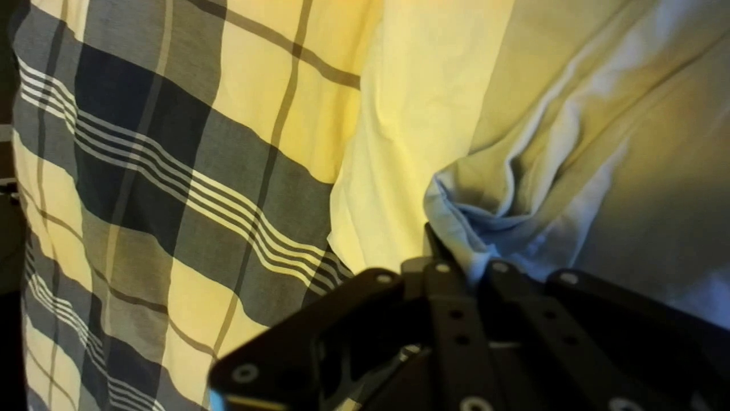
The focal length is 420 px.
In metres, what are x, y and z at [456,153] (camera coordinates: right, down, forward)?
(0.042, -0.025, 0.196)

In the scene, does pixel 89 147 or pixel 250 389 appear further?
pixel 89 147

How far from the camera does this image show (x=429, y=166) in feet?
0.710

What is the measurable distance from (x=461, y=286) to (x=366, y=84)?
15.6 cm

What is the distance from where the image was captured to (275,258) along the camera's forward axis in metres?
0.367

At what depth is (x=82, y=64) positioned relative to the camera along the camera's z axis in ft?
1.350

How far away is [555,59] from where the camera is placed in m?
0.157

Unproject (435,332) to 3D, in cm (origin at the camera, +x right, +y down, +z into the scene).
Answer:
(1.5, 2.7, 9.1)

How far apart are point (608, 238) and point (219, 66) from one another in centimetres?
32.1

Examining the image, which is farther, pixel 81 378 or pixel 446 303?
pixel 81 378

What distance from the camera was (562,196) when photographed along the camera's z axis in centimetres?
16.5

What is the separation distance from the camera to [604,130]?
15.8 cm

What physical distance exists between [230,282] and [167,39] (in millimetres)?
233

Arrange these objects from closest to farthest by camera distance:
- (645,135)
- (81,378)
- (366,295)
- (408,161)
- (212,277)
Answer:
(366,295) < (645,135) < (408,161) < (212,277) < (81,378)

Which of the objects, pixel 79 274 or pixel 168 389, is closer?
pixel 168 389

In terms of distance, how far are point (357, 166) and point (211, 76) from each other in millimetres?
190

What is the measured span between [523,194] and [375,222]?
10.3 cm

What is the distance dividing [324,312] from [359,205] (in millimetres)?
164

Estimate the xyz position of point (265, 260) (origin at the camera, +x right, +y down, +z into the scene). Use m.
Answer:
(-0.092, 0.048, 0.374)

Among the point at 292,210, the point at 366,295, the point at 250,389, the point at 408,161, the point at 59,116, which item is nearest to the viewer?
the point at 250,389

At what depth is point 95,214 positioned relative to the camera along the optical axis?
452 mm

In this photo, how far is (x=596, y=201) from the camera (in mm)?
162

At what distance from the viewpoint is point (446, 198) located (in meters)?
0.171
